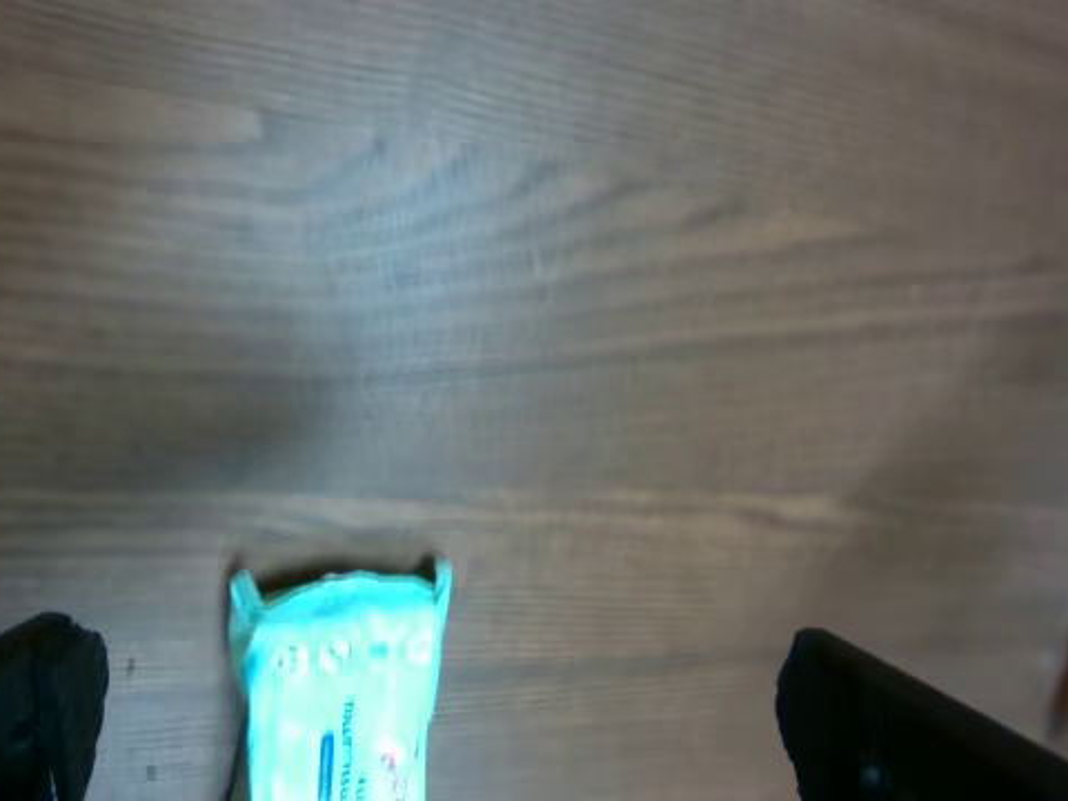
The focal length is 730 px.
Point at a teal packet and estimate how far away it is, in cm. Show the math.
Position in the image: (334, 641)
Endpoints: (239, 679), (437, 679)
Apparent size = 437 - 239 = 198 px
Real size ≈ 7.0 cm
Distance = focal length * real size / apparent size = 730 * 7.0 / 198 = 25.8 cm
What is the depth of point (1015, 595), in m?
0.387
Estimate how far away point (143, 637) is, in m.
0.242
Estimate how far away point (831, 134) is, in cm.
28.7
